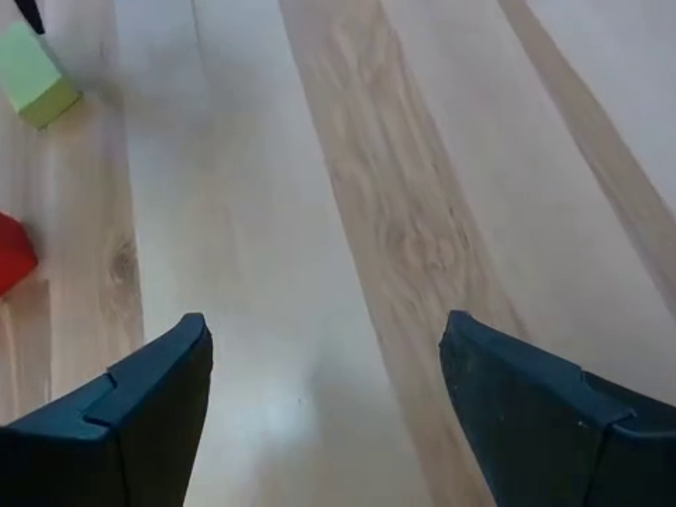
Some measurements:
Operator: If a hook dragged the green block located at (35, 86) horizontally until it reached the nearer side edge of the picture, would it move left or right?
Robot: left
Operator: If this image were displayed mirrored, would the green block located at (35, 86) show up on the right or left half?
Robot: right
